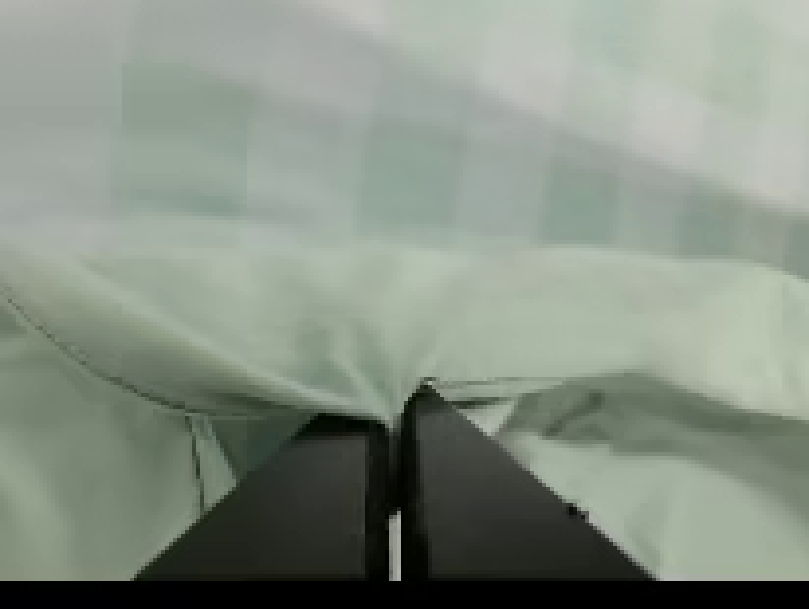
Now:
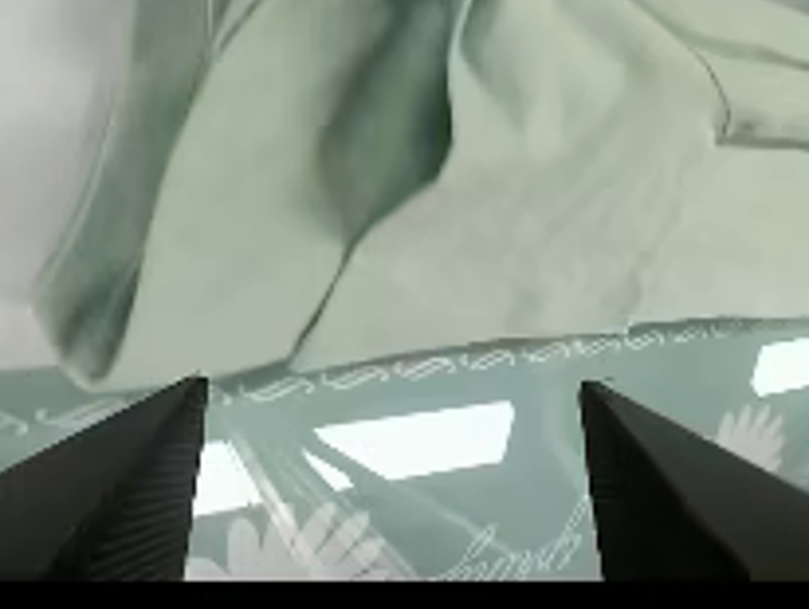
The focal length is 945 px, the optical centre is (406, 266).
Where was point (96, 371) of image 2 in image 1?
out of view
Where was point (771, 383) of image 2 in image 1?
out of view
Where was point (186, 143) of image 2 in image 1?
out of view
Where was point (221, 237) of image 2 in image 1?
out of view
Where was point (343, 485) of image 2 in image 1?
out of view
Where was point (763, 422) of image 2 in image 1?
out of view
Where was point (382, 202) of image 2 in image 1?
out of view
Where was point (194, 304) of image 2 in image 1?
out of view
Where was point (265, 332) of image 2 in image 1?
out of view
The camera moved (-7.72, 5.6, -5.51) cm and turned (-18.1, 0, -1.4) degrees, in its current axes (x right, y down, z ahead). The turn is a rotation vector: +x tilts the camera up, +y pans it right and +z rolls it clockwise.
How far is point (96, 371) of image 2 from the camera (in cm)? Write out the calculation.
Same point in image 1: out of view, so can't triangulate
Estimated depth ≈ 29.7 cm
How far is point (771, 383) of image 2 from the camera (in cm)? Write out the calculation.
Same point in image 1: out of view, so can't triangulate
Estimated depth ≈ 54.9 cm
